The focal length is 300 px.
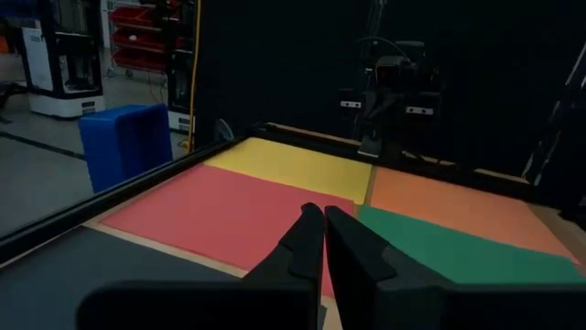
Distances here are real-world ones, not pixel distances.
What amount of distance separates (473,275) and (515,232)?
0.20 m

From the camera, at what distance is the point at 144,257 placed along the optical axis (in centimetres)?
33.6

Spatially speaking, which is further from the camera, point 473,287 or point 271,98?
point 271,98

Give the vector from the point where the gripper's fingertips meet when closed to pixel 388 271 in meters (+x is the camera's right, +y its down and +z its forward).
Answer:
(0.009, 0.002, -0.049)

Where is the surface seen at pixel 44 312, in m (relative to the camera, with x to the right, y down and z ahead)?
(-0.220, 0.126, 0.257)

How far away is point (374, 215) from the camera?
48.3 centimetres

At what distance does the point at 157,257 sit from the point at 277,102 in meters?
1.12

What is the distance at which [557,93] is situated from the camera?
39.00 inches

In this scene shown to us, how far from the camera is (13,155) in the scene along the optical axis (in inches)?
87.22

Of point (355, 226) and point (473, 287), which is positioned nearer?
point (473, 287)

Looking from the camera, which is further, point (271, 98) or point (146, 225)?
point (271, 98)

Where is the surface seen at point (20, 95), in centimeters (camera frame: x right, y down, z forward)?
(-335.7, -88.5, 358.4)

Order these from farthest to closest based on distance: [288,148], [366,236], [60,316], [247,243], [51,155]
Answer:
[51,155] → [288,148] → [247,243] → [60,316] → [366,236]

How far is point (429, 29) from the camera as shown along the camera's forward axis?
109.7cm

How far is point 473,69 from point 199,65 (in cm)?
124.6

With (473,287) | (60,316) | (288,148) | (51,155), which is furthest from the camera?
(51,155)

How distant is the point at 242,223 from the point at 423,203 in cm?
34.7

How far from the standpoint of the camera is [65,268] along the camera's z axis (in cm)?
30.7

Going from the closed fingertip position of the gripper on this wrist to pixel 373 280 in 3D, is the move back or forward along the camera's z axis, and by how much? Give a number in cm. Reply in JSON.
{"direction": "back", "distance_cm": 5.1}

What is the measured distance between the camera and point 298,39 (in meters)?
1.26

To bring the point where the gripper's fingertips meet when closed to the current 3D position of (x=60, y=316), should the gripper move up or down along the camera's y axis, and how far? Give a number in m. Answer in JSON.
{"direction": "down", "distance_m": 0.110}

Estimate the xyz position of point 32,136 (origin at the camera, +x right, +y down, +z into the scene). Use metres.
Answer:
(-2.321, -0.284, 2.587)

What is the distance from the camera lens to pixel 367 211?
491 mm

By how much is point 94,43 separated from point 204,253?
375.9 centimetres

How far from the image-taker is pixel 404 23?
1125mm

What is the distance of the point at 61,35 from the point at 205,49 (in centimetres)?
250.0

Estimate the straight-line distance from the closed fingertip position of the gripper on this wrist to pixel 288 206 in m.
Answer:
0.38
